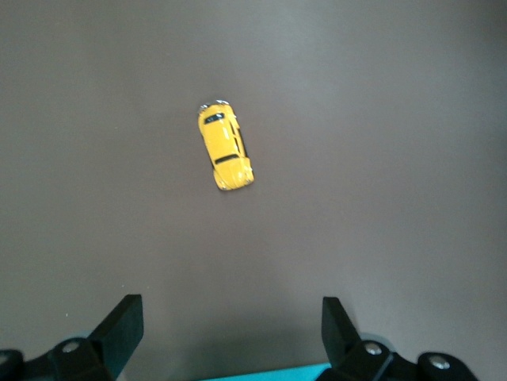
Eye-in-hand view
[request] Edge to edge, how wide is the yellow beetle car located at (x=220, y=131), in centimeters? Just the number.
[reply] 4.4
